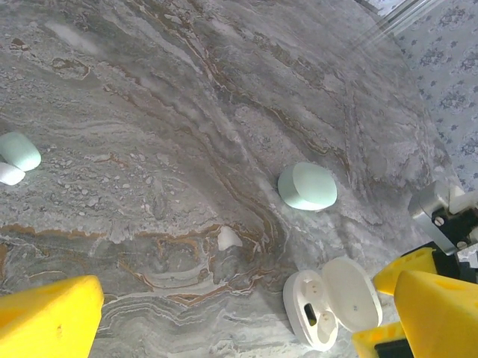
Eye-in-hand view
Question: Is the closed pale green oval case @ (308,186) to the right or left of the gripper in the image? Answer in JSON.
Answer: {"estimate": "right"}

Question: gripper goes 110 millimeters forward, fingertips past the closed pale green oval case @ (308,186)? Answer in JSON.
Answer: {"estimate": false}

Question: As pictured, is the charging case @ (332,302) to the left or the right of the gripper fingers? Answer in JSON.
Answer: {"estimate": "right"}

Question: To reach the closed pale green oval case @ (308,186), which vertical direction in the picture must the charging case @ (332,302) travel? Answer in JSON.
Answer: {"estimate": "up"}

